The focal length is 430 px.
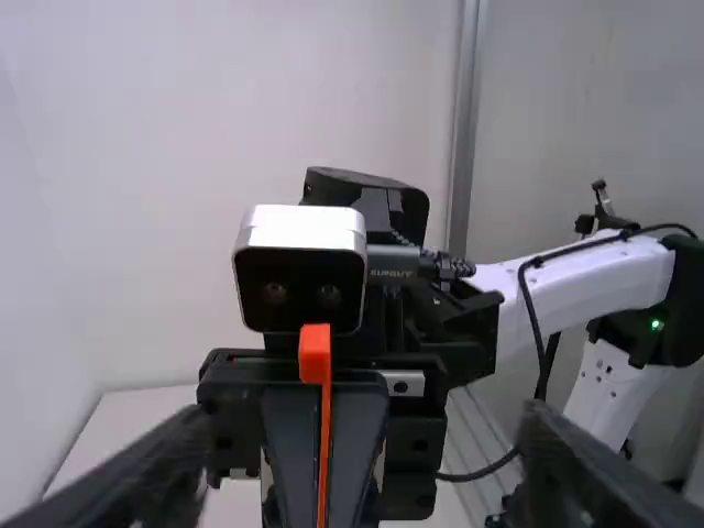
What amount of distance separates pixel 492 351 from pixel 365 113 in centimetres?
62.5

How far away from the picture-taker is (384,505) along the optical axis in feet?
0.587

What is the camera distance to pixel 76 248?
0.816 m

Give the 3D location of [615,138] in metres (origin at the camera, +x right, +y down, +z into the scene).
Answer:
(0.486, -0.249, 0.815)

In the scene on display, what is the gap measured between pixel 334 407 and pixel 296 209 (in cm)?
7.1

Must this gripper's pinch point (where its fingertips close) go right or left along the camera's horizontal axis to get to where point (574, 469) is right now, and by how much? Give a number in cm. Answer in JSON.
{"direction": "right", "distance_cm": 3.2}

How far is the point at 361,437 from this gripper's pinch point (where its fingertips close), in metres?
0.053

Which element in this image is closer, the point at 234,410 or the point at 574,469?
the point at 574,469

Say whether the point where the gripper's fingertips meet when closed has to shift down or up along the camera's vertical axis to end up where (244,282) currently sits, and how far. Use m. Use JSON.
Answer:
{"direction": "up", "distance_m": 0.030}

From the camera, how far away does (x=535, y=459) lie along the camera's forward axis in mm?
77

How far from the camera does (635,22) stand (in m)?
0.742

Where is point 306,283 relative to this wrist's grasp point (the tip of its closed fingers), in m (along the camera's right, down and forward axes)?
(-0.018, -0.030, 0.045)

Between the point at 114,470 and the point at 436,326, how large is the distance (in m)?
0.216

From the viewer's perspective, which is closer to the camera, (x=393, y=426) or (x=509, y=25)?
(x=393, y=426)

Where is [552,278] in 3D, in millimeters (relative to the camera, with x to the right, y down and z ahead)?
(143, 8, 321)

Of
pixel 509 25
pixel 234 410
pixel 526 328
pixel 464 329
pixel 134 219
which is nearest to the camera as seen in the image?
pixel 234 410

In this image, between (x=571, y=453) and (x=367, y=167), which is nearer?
(x=571, y=453)

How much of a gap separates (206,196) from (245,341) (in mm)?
334

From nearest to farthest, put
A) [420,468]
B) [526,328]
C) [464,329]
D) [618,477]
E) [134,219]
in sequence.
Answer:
[618,477], [420,468], [464,329], [526,328], [134,219]

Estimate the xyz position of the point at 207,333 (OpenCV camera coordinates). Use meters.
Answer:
(-0.337, 0.143, 0.935)

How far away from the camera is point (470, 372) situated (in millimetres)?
273

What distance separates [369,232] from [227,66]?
2.356ft

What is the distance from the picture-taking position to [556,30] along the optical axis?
76.4cm

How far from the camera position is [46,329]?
782 millimetres

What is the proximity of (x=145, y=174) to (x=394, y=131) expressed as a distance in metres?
0.472

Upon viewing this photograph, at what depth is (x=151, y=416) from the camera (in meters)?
0.875

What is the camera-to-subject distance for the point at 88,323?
34.64 inches
